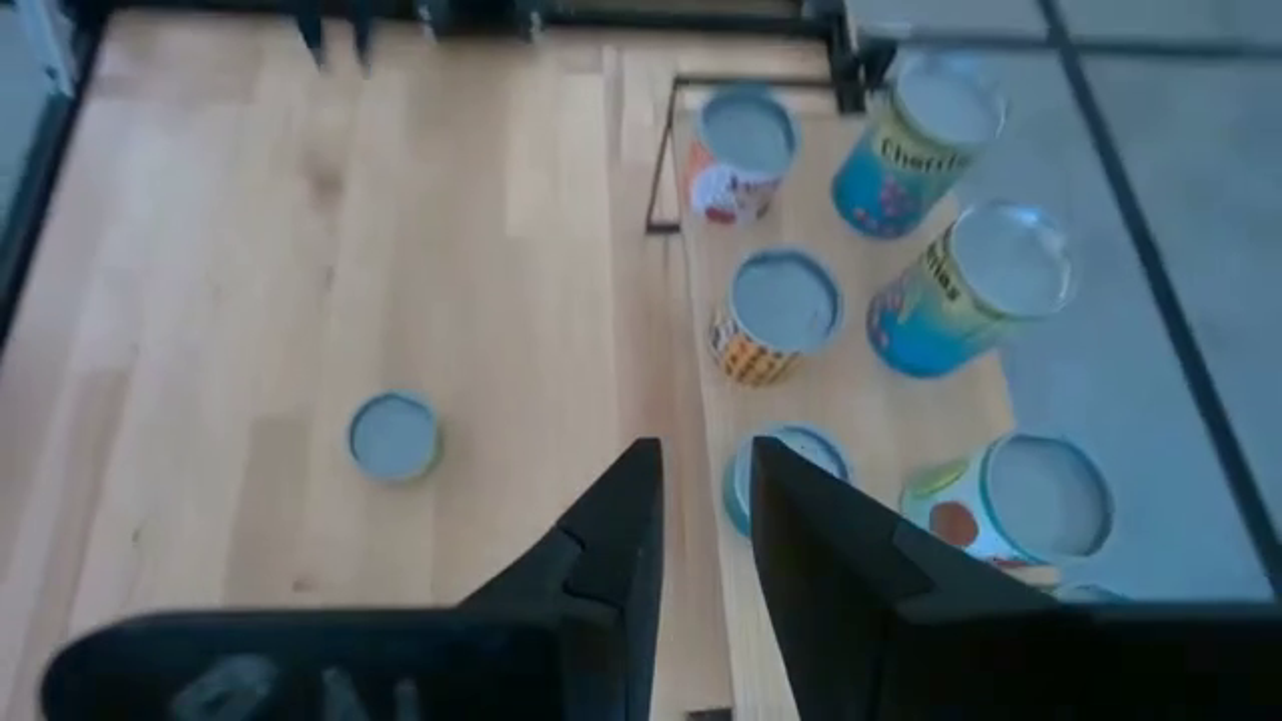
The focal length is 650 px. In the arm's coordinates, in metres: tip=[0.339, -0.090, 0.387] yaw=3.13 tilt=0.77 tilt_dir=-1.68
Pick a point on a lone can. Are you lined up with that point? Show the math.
Lone can: pixel (393, 435)
Spot straight below the gripper: (596, 596)
Gap right in the picture ≈ -0.155 m
Gap up in the picture ≈ 0.108 m
Picture right, in the arm's axes = (cos(yaw), sin(yaw)) = (cos(3.13), sin(3.13)) = (-1.000, 0.012)
Picture up, in the arm's axes = (-sin(yaw), cos(yaw)) = (-0.012, -1.000)
Move = gap right × picture right + gap up × picture up = -0.155 × (-1.000, 0.012) + 0.108 × (-0.012, -1.000) = (0.154, -0.110) m
Goal = tip + move = (0.339, -0.090) + (0.154, -0.110) = (0.493, -0.200) m
Distance to move = √(0.154² + (-0.110)²) = 0.189 m
Lined up (within 0.02 m)? 0.189 ≥ 0.02, so no
